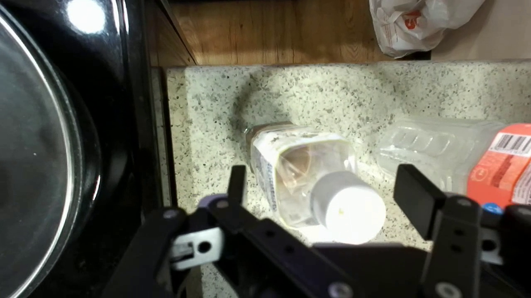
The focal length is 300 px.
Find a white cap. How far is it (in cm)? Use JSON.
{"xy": [347, 203], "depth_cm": 13.9}
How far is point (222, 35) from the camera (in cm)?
109.9
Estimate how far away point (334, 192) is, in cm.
14.0
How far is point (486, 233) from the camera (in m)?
0.11
